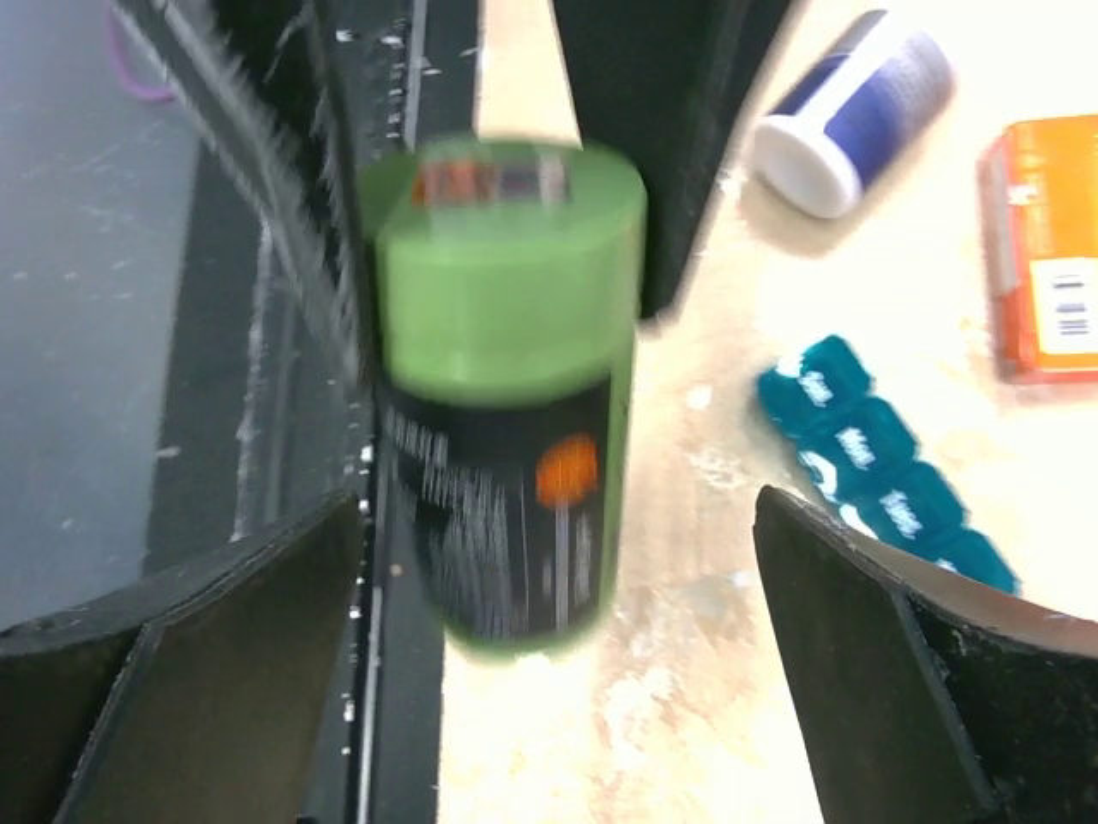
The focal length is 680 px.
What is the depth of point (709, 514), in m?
0.281
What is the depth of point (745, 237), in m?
0.296
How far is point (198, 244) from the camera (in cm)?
34.2
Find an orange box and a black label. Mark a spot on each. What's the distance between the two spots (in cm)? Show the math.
Orange box: pixel (1043, 249), depth: about 24.8 cm
Black label: pixel (506, 515), depth: about 12.1 cm
Gap in the image plane: about 20.5 cm
Depth gap = 24.8 - 12.1 = 12.7 cm
Distance = sqrt(gap in the image plane^2 + depth gap^2) = sqrt(20.5^2 + 12.7^2) = 24.1 cm
